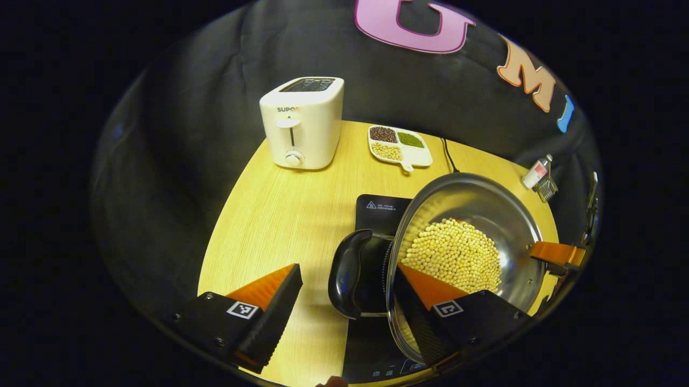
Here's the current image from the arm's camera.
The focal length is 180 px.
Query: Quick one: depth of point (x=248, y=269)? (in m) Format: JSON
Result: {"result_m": 0.197}
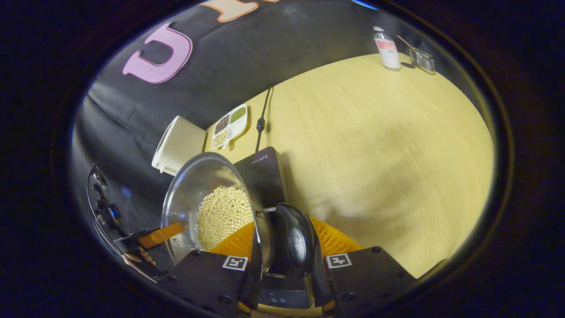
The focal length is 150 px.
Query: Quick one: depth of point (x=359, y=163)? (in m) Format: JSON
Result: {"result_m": 0.207}
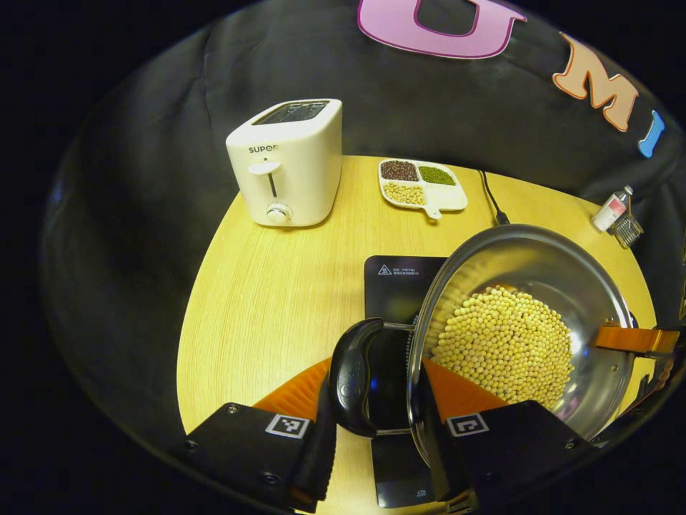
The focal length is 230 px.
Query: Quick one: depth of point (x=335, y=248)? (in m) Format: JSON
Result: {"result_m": 0.303}
